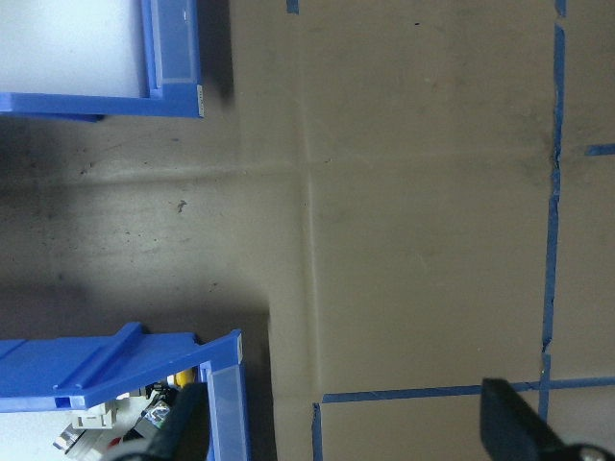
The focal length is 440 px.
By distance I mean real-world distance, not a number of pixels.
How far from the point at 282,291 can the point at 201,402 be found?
306mm

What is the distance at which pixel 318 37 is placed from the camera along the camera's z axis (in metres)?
0.402

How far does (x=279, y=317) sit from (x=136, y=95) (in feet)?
0.819

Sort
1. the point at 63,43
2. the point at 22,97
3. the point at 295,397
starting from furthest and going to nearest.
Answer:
1. the point at 295,397
2. the point at 63,43
3. the point at 22,97

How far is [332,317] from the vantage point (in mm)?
447

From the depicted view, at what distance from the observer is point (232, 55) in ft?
1.322

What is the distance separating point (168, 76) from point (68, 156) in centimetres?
13.6

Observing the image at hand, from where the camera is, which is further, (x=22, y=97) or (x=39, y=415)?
(x=39, y=415)

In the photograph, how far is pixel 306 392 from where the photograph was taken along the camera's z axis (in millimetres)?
461

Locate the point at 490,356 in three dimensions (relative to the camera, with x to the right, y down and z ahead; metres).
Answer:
(0.184, 0.131, 0.457)

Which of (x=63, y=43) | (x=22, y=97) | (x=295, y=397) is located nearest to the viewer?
(x=22, y=97)

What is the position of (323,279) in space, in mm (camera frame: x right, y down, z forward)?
(12, 50, 441)

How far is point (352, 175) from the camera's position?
423mm

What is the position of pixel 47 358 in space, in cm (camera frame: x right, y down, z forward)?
(-23.2, 11.3, 38.9)

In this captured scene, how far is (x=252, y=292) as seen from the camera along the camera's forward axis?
0.442 m

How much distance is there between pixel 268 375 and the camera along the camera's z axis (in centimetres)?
45.7

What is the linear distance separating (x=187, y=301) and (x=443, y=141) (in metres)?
0.292

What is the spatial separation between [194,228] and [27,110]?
6.86 inches

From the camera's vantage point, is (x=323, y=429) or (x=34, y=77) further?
(x=323, y=429)

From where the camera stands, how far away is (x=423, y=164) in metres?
0.423

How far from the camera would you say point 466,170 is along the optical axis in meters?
0.424

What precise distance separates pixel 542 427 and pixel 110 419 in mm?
405

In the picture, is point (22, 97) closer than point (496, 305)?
Yes
